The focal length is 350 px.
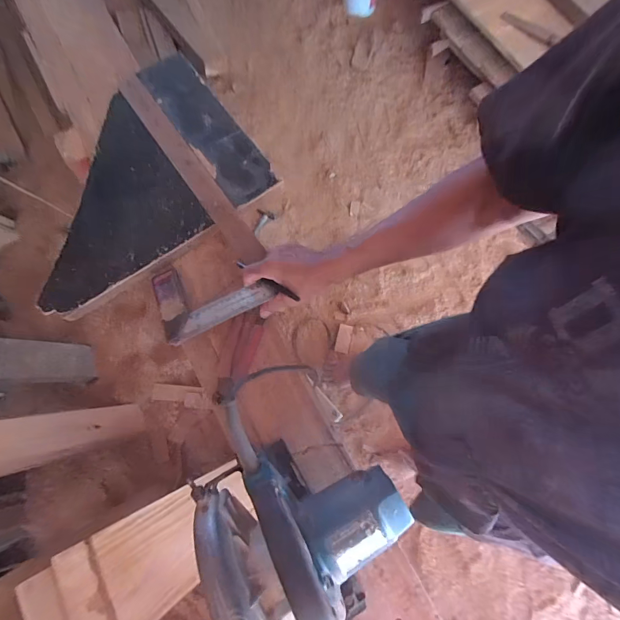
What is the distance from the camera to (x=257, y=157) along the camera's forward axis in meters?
0.589

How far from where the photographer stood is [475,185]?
1.236 feet

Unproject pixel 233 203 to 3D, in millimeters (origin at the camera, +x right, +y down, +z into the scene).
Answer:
(-122, -169, 558)

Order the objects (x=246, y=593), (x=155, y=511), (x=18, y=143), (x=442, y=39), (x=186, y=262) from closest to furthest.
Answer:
(x=246, y=593), (x=186, y=262), (x=155, y=511), (x=18, y=143), (x=442, y=39)

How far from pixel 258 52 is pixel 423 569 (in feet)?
7.025

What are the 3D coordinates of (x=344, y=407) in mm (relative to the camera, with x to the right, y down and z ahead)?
(120, 340, 1226)

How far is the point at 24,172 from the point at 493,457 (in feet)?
5.520

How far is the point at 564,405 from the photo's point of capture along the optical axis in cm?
22.2

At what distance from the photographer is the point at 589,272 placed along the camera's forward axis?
0.195 m

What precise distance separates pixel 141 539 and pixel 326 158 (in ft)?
4.470

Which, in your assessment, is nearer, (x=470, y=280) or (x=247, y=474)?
(x=247, y=474)

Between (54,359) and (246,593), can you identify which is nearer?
(246,593)

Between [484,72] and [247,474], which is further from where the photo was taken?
[484,72]

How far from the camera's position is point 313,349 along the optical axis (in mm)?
1271

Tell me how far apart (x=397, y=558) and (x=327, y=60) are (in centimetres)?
179.3

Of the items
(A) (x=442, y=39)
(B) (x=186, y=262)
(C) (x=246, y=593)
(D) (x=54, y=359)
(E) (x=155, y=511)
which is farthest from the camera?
(A) (x=442, y=39)

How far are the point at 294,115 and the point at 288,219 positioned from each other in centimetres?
48.3

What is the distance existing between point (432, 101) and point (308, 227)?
802mm

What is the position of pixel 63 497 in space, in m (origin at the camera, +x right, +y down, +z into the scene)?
(-0.712, 0.541, 1.011)

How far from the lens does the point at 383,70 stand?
5.075 feet

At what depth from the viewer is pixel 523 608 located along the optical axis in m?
1.062

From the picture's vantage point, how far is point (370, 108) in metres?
1.503

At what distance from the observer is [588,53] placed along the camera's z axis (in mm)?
220
